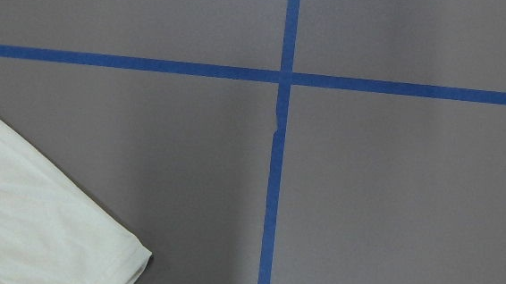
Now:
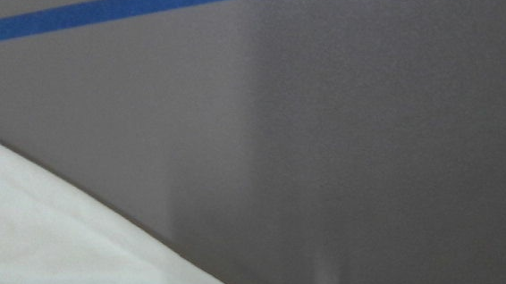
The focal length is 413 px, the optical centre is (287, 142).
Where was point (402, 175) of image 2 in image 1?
[188, 167]
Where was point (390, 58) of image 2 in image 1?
[194, 114]
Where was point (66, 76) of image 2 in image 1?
[35, 84]
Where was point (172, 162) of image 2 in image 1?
[82, 140]
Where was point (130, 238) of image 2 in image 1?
[52, 172]
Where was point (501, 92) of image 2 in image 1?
[237, 140]
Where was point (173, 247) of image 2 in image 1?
[74, 181]
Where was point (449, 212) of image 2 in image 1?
[204, 187]
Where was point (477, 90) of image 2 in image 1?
[228, 137]
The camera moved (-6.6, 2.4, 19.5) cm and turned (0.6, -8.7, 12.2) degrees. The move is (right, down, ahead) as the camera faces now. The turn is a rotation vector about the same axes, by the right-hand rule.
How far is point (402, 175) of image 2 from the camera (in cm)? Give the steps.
In image 1: (188, 167)
Lens distortion: small
Corrected for the turn = (188, 167) rotated by (-0.6, 8.7, -12.2) degrees = (260, 184)
Parallax in x = 260 - 402 = -142 px
Pixels from centre = 260 - 287 = -27 px
Depth = (focal length * move right - pixels from centre * move ahead) / parallax = (413 * (-6.6) - (-27) * 19.5) / (-142) = (-2725.8 - (-526.5)) / (-142) = -2199.3 / (-142) = 15.5 cm
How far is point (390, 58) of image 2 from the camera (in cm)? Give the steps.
In image 1: (194, 114)
Lens distortion: small
Corrected for the turn = (194, 114) rotated by (-0.6, 8.7, -12.2) degrees = (255, 132)
Parallax in x = 255 - 390 = -135 px
Pixels from centre = 255 - 287 = -32 px
Depth = (focal length * move right - pixels from centre * move ahead) / parallax = (413 * (-6.6) - (-32) * 19.5) / (-135) = (-2725.8 - (-624)) / (-135) = -2101.8 / (-135) = 15.6 cm
